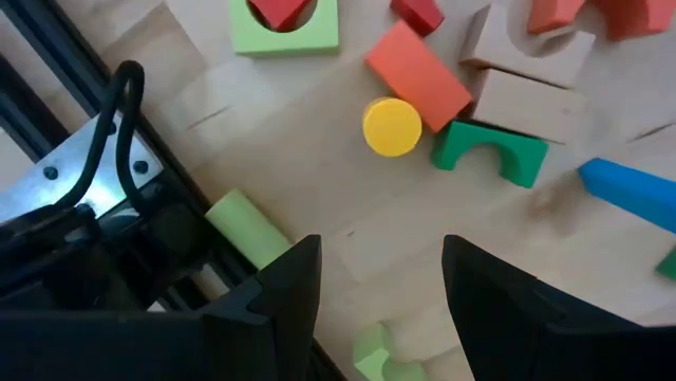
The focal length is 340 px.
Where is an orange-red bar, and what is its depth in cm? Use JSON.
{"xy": [418, 76], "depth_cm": 19.5}
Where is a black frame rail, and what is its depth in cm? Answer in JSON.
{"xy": [76, 66], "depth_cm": 20.9}
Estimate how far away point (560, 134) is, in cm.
20.1
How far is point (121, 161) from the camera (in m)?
0.19
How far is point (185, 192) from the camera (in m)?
0.23
